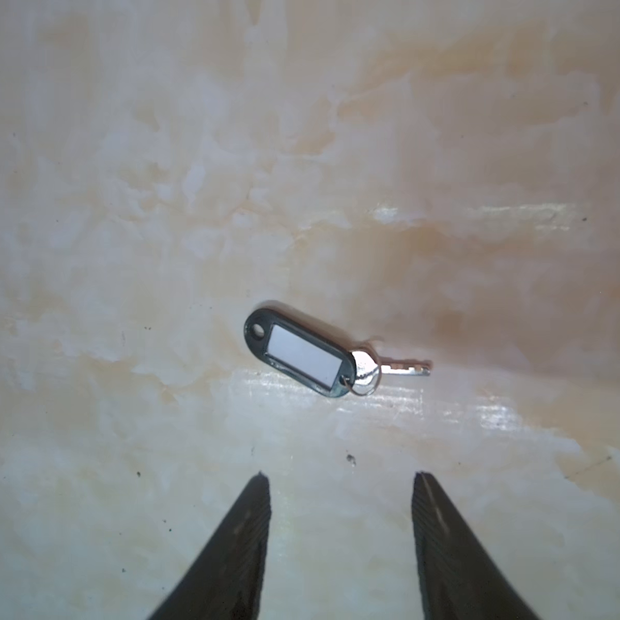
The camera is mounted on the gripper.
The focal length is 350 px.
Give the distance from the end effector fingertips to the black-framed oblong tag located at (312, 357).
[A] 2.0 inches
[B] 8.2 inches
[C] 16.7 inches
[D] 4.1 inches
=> [A] 2.0 inches
